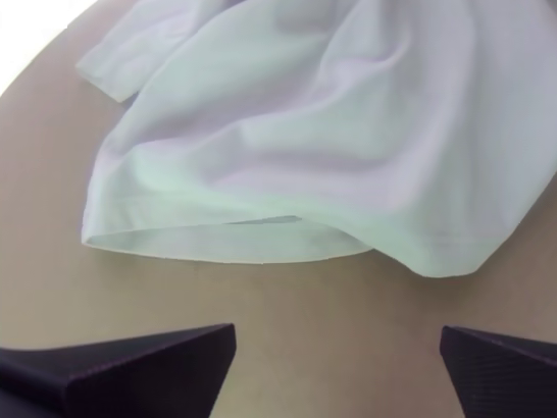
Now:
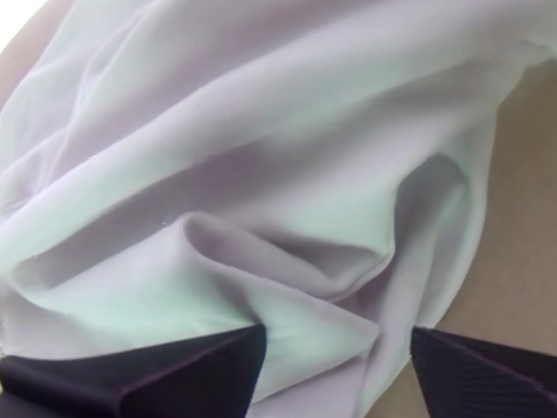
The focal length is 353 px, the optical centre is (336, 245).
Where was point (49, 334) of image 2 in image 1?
[168, 78]
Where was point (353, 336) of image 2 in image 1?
[365, 36]
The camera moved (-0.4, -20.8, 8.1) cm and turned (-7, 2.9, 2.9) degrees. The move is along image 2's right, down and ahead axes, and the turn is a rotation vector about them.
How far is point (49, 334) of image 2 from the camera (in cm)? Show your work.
Match in image 1: (168, 78)
Lens distortion: too large to triangulate
Estimated depth ~ 13.8 cm
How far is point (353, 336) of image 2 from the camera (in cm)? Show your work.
Match in image 1: (365, 36)
Lens distortion: too large to triangulate
Estimated depth ~ 11.9 cm
